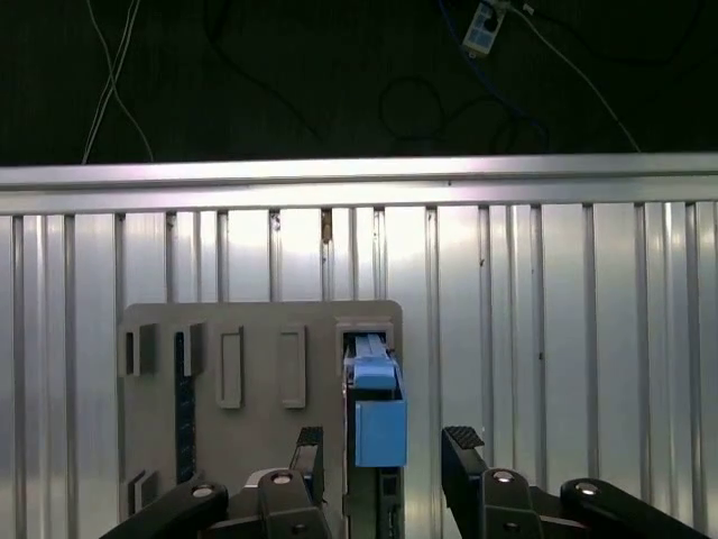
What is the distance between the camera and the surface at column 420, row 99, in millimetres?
~1173 millimetres
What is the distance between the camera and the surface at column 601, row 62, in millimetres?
~1169 millimetres
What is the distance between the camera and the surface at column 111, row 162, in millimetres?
~1191 millimetres
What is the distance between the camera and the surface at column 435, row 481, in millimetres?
~335 millimetres
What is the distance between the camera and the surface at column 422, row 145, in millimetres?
~1174 millimetres
